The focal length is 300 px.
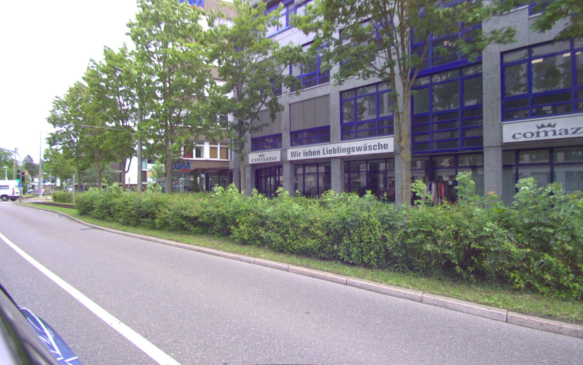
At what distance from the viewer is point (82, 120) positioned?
3172cm

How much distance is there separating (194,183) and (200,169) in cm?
137

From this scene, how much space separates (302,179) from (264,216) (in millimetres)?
19994

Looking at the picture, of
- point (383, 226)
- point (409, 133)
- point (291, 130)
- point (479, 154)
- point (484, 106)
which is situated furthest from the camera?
point (291, 130)

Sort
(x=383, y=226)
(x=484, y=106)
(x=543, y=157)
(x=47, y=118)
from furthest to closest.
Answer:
(x=47, y=118) > (x=543, y=157) > (x=484, y=106) > (x=383, y=226)

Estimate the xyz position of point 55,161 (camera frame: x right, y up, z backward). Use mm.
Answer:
(-50935, 4305, -66597)

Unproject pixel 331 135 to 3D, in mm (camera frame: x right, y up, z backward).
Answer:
(2535, 2577, -17412)

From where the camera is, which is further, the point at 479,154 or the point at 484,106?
the point at 479,154

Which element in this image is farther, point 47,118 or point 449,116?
point 47,118

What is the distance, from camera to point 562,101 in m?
11.1

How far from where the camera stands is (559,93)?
11.2 meters

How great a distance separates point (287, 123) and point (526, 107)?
1218 centimetres

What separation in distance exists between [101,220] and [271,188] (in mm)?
13341

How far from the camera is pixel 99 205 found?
46.3 ft

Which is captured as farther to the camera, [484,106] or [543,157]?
[543,157]

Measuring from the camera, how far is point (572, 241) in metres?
3.65

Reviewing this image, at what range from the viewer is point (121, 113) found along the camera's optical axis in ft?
82.3

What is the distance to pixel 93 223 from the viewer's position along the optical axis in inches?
545

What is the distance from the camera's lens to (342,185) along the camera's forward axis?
17.2 meters

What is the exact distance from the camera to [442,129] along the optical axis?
46.6 ft

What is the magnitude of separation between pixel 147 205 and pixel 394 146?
37.3ft

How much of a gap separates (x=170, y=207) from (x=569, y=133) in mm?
14010

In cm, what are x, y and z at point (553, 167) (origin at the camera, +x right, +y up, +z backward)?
(1154, 61, -1312)
